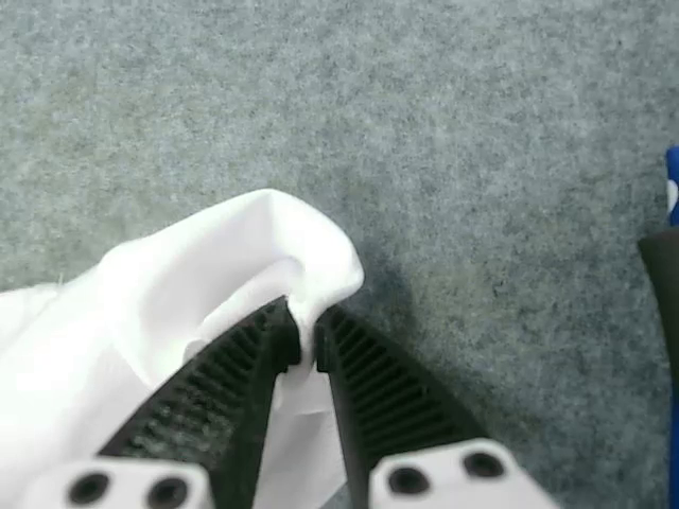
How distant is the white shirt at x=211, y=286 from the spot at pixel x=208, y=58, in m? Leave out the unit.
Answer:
0.080
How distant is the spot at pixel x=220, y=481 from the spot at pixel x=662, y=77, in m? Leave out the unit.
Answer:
0.150
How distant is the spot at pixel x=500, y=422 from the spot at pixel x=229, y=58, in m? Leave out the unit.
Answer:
0.139
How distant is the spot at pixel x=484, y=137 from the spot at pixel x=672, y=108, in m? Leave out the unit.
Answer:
0.050
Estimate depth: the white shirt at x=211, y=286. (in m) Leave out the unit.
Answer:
0.137
